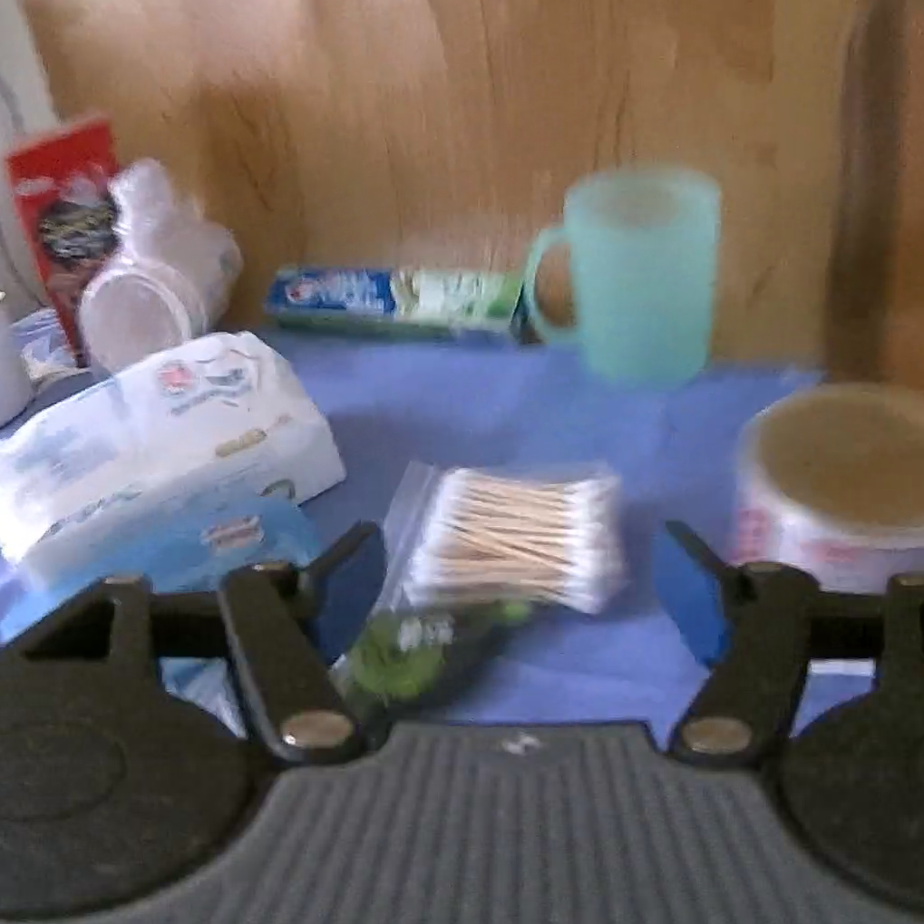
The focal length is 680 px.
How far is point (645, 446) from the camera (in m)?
0.299
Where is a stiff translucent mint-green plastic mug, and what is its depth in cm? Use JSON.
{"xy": [643, 233], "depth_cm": 30.8}
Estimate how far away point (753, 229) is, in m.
0.380
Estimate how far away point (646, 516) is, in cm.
25.7
